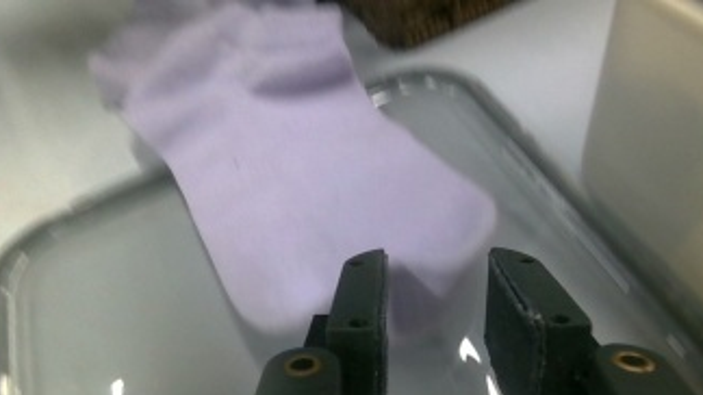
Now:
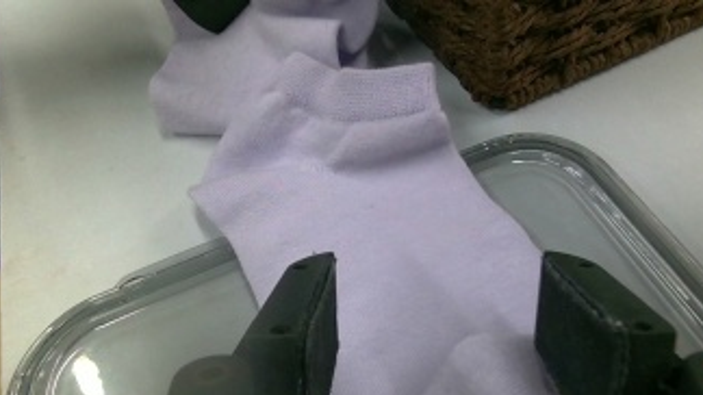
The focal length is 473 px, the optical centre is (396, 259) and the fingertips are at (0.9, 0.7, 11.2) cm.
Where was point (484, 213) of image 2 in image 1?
[391, 138]
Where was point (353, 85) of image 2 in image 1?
[267, 21]
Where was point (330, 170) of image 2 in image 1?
[250, 96]
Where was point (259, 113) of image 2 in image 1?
[181, 39]
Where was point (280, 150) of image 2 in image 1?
[203, 75]
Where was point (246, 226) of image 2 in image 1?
[179, 148]
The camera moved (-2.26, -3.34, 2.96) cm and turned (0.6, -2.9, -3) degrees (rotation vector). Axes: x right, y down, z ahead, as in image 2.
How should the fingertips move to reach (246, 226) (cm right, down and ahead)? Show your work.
In image 1: (179, 148)
Lens distortion: small
With the camera's turn undone = (179, 148) rotated by (-0.6, 2.9, 3) degrees = (214, 145)
Shift in y = 145 - 226 = -81 px
Pixels from centre = 145 - 259 = -114 px
Depth = (focal length · move down - pixels from centre · move ahead) / shift = (473 · (-3.34) - (-114) · 2.96) / (-81) = (-1579.82 - (-337.44)) / (-81) = -1242.38 / (-81) = 15.3 cm
Right of the camera = (x - centre x) · depth / focal length = (246 - 396) · 15.3 / 473 = -4.9 cm
Down from the camera = (y - centre y) · depth / focal length = (226 - 259) · 15.3 / 473 = -1.1 cm
Offset = (right, down, depth) - fingertips = (-4.9, -1.1, 15.3) - (0.9, 0.7, 11.2) = (-5.8, -1.8, 4.1) cm
Is that point where the fingertips would close? no
